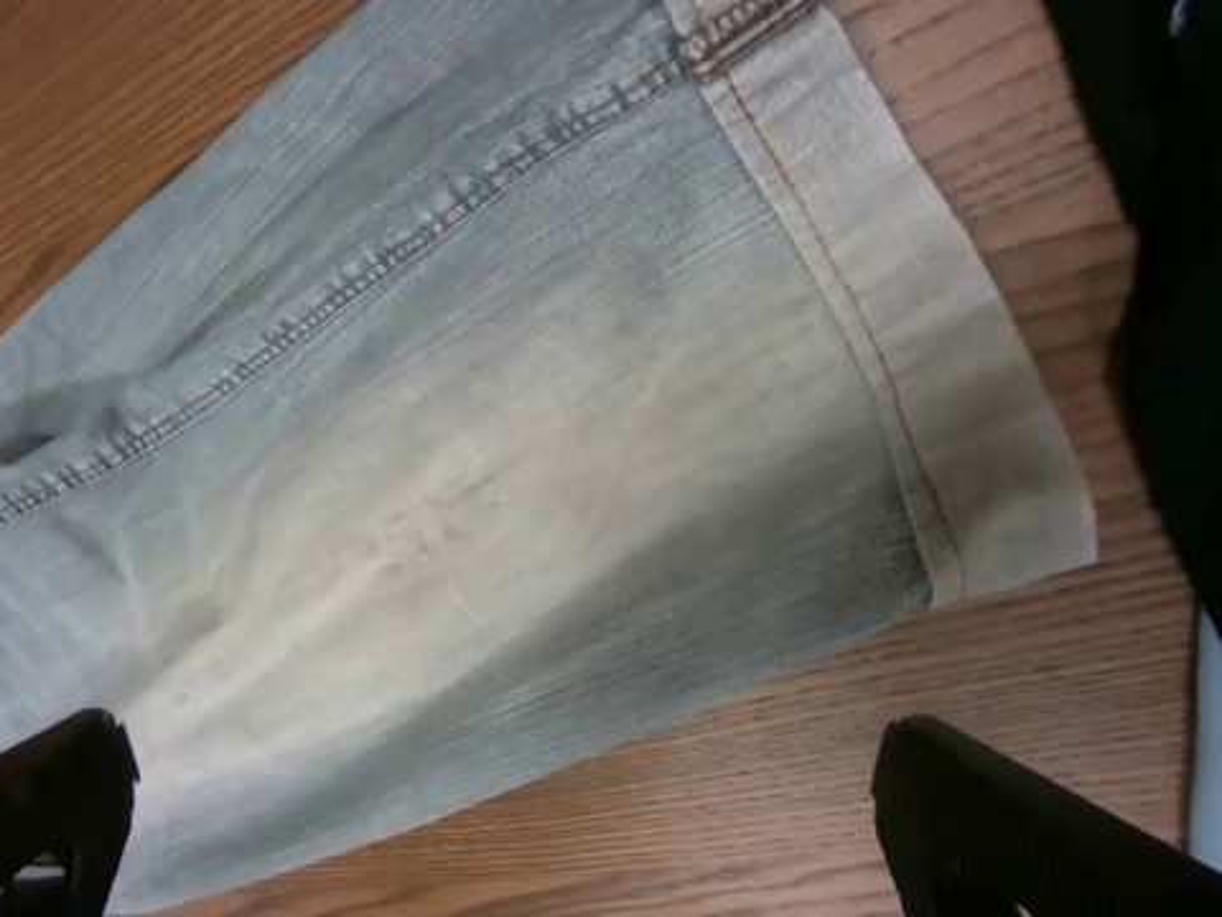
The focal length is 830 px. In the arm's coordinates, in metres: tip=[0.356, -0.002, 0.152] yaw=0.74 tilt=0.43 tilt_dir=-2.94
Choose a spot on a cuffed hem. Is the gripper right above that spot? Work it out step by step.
Cuffed hem: at (892, 332)
Where the gripper would land: (706, 468)
Gap right in the picture ≈ 0.046 m
Gap up in the picture ≈ 0.040 m
Picture right, in the arm's axes = (cos(yaw), sin(yaw)) = (cos(0.74), sin(0.74)) = (0.738, 0.674)
Picture up, in the arm's axes = (-sin(yaw), cos(yaw)) = (-0.674, 0.738)
Move = gap right × picture right + gap up × picture up = 0.046 × (0.738, 0.674) + 0.040 × (-0.674, 0.738) = (0.007, 0.061) m
Goal = tip + move = (0.356, -0.002) + (0.007, 0.061) = (0.363, 0.059) m
Distance to move = √(0.007² + 0.061²) = 0.061 m
Lined up (within 0.02 m)? 0.061 ≥ 0.02, so no
